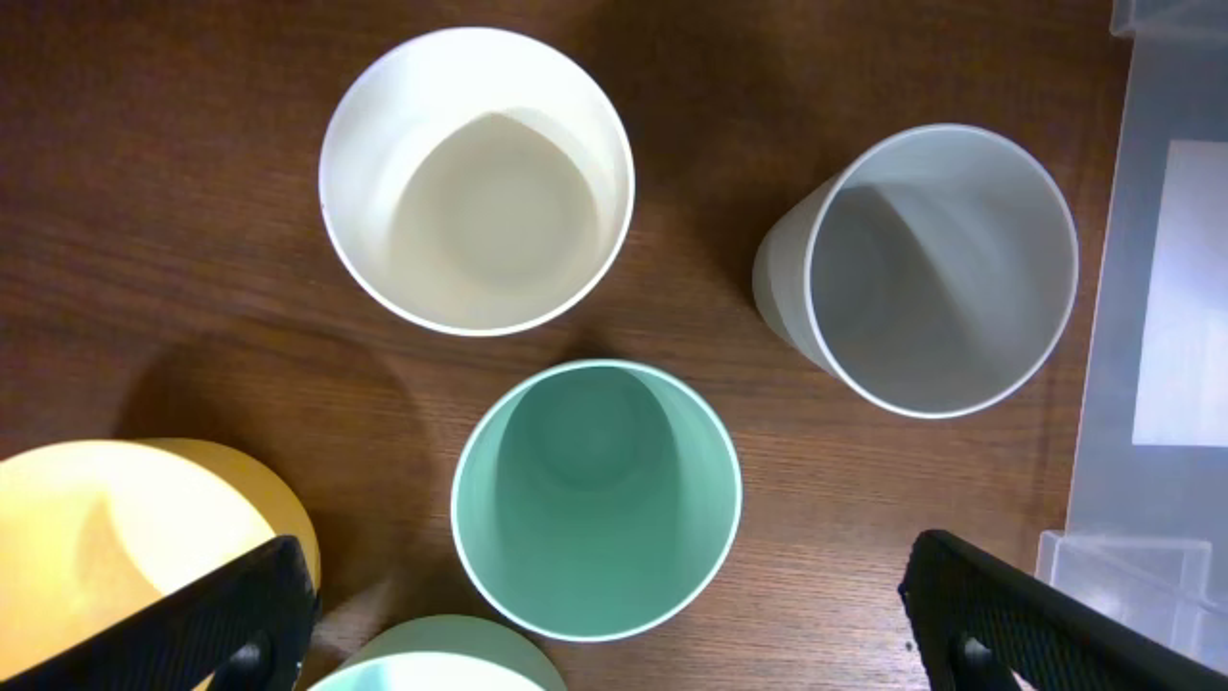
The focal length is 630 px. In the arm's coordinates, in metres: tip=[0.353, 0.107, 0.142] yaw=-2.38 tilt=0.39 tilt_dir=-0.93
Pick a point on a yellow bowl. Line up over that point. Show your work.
Yellow bowl: pixel (129, 515)
Where the gripper would land: (594, 405)
Offset right in the image ≈ -0.180 m
Offset up in the image ≈ -0.044 m
Image right, in the arm's axes = (cos(yaw), sin(yaw)) = (cos(-2.38), sin(-2.38)) = (-0.724, -0.690)
Image up, in the arm's axes = (-sin(yaw), cos(yaw)) = (0.690, -0.724)
Move = offset right × image right + offset up × image up = -0.180 × (-0.724, -0.690) + (-0.044) × (0.690, -0.724) = (0.100, 0.156) m
Goal = tip + move = (0.353, 0.107) + (0.100, 0.156) = (0.453, 0.263) m
Distance to move = √(0.100² + 0.156²) = 0.185 m
Lined up to begin with (within 0.02 m)? 0.185 ≥ 0.02, so no
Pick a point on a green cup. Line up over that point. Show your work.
Green cup: pixel (599, 476)
Where the gripper would land: (594, 405)
Offset right in the image ≈ 0.001 m
Offset up in the image ≈ -0.029 m
Image right, in the arm's axes = (cos(yaw), sin(yaw)) = (cos(-2.38), sin(-2.38)) = (-0.724, -0.690)
Image up, in the arm's axes = (-sin(yaw), cos(yaw)) = (0.690, -0.724)
Move = offset right × image right + offset up × image up = 0.001 × (-0.724, -0.690) + (-0.029) × (0.690, -0.724) = (-0.021, 0.020) m
Goal = tip + move = (0.353, 0.107) + (-0.021, 0.020) = (0.332, 0.127) m
Distance to move = √((-0.021)² + 0.020²) = 0.029 m
Lined up to begin with (within 0.02 m)? 0.029 ≥ 0.02, so no
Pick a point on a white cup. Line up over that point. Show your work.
White cup: pixel (918, 260)
Where the gripper would land: (594, 405)
Offset right in the image ≈ 0.118 m
Offset up in the image ≈ 0.057 m
Image right, in the arm's axes = (cos(yaw), sin(yaw)) = (cos(-2.38), sin(-2.38)) = (-0.724, -0.690)
Image up, in the arm's axes = (-sin(yaw), cos(yaw)) = (0.690, -0.724)
Move = offset right × image right + offset up × image up = 0.118 × (-0.724, -0.690) + 0.057 × (0.690, -0.724) = (-0.046, -0.123) m
Goal = tip + move = (0.353, 0.107) + (-0.046, -0.123) = (0.307, -0.016) m
Distance to move = √((-0.046)² + (-0.123)²) = 0.131 m
Lined up to begin with (within 0.02 m)? 0.131 ≥ 0.02, so no
